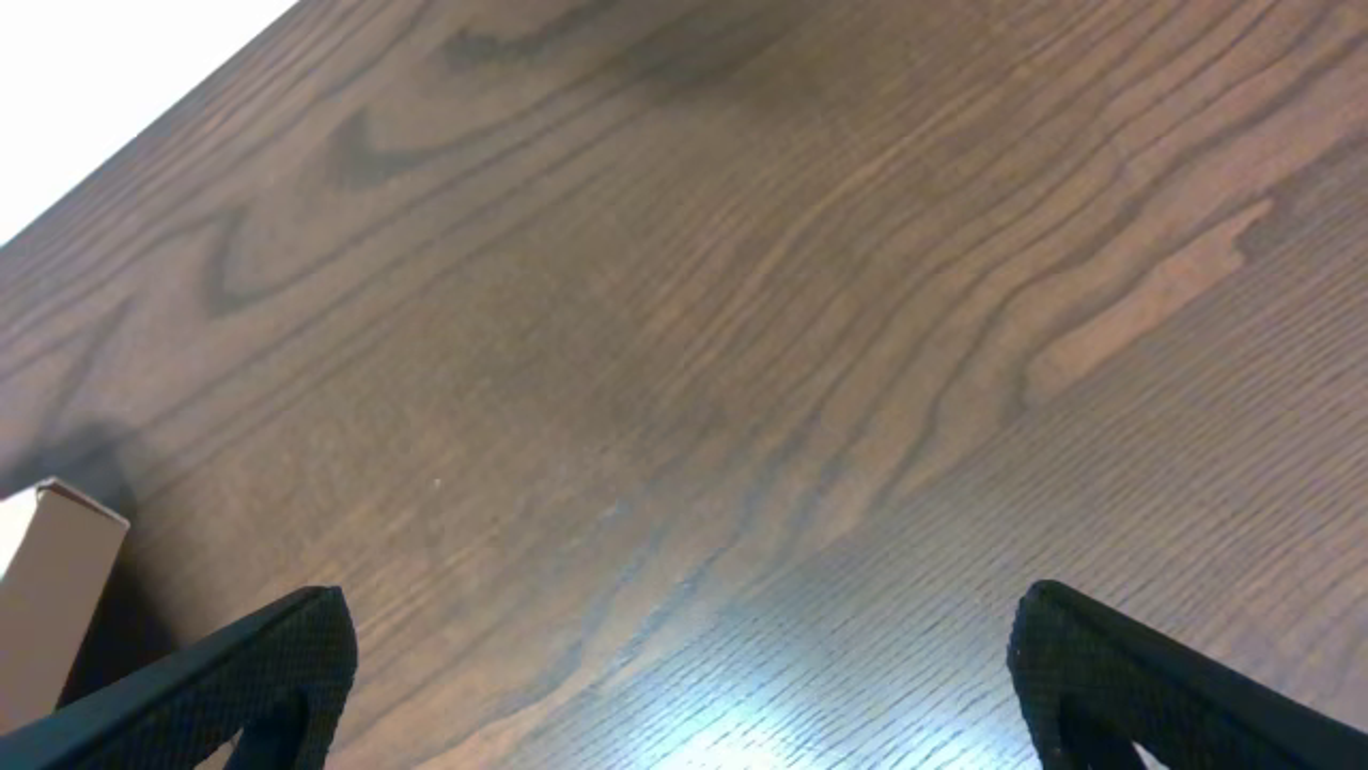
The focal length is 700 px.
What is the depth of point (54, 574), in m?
0.294
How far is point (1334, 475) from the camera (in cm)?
27.1
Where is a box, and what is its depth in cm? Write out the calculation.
Pixel: (65, 533)
Edges: (64, 484), (64, 687)
Size in pixels = 687 − 484 = 203 px
Real size ≈ 8.6 cm
Depth = focal length × real size ÷ size in pixels = 700 × 8.6 ÷ 203 = 29.7 cm
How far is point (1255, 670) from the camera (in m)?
0.274
